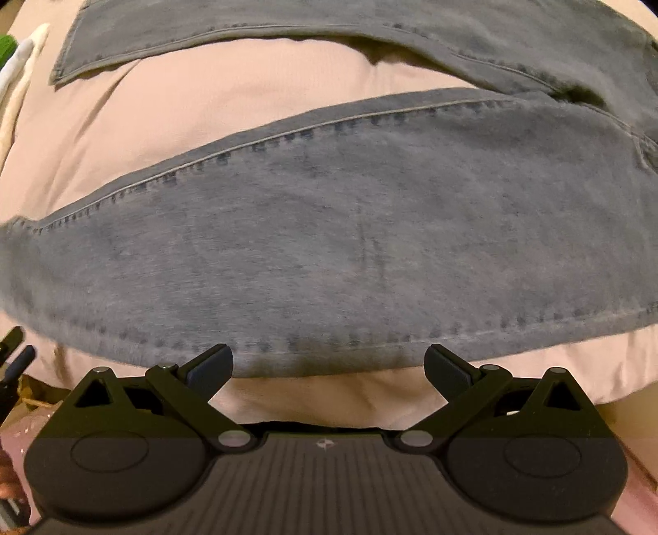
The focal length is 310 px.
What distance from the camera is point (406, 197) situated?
0.198m

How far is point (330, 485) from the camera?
45mm

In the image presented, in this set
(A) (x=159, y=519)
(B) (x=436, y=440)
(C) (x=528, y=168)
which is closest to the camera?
(A) (x=159, y=519)

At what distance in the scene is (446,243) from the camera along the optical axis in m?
0.195

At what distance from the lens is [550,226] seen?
0.616 feet

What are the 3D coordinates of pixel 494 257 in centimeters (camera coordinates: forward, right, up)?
(19.2, 11.2, 1.8)

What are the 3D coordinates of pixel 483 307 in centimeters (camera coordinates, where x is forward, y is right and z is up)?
(19.2, 10.3, -1.6)

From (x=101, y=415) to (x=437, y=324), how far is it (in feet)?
0.611

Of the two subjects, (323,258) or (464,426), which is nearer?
(464,426)

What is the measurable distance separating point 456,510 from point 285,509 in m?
0.028

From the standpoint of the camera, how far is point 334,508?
0.040 metres

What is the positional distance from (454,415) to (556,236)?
7.80 inches

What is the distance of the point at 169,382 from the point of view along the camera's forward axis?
7.8 centimetres

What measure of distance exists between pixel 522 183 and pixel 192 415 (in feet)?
0.795

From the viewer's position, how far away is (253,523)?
1.40 inches

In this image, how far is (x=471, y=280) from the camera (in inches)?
7.59

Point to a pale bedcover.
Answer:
(205, 103)

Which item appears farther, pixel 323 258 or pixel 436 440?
pixel 323 258
